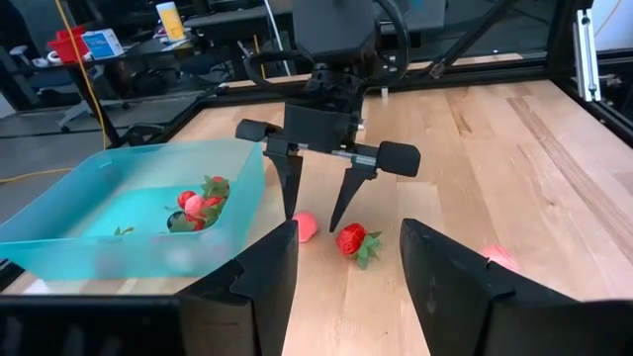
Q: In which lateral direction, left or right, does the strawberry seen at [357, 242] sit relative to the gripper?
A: right
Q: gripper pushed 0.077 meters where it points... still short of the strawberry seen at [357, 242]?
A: yes
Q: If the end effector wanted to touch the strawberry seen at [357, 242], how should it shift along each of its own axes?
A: 0.025 meters right; 0.104 meters down; 0.171 meters forward
